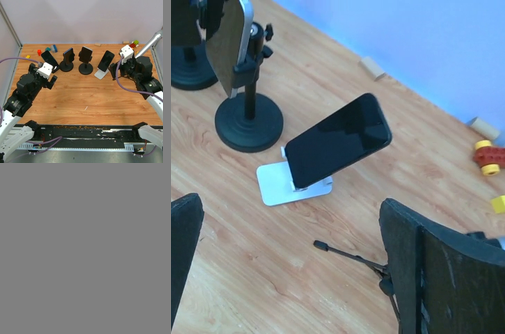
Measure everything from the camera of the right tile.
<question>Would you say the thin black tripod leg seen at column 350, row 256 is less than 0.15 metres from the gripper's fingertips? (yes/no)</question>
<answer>no</answer>
